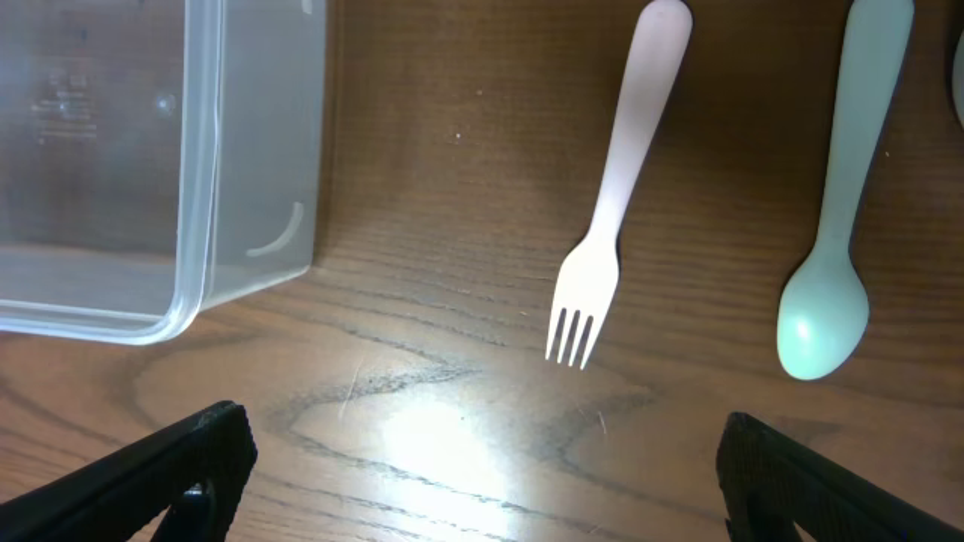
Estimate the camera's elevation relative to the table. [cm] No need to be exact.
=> 22cm
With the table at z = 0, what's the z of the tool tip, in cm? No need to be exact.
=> 13cm
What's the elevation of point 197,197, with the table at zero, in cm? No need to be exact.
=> 10cm
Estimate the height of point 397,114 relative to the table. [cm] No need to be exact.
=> 0cm
